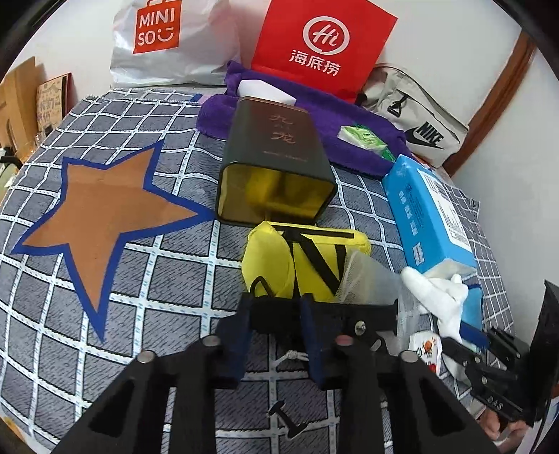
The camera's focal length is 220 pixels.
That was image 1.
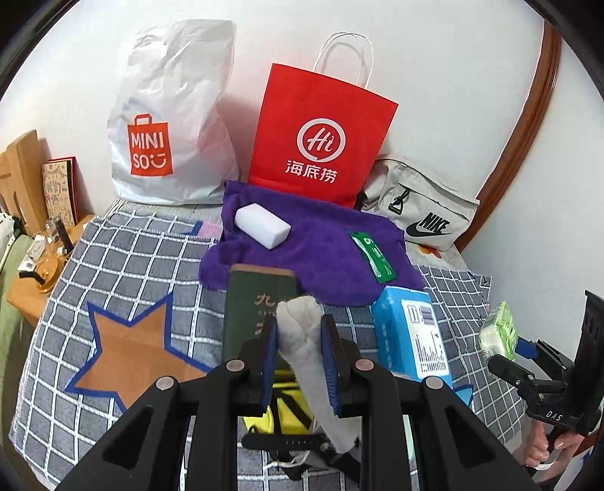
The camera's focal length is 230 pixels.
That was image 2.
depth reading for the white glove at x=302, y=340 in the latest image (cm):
10.3
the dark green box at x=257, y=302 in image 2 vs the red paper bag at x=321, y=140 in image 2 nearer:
dark green box
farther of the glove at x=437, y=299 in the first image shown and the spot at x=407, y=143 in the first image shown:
spot at x=407, y=143 in the first image shown
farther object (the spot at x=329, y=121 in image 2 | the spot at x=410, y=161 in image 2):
spot at x=410, y=161 in image 2
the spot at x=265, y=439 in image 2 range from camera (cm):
16.4
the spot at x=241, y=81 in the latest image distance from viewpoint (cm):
35.5
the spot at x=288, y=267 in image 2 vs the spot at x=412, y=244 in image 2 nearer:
spot at x=288, y=267 in image 2
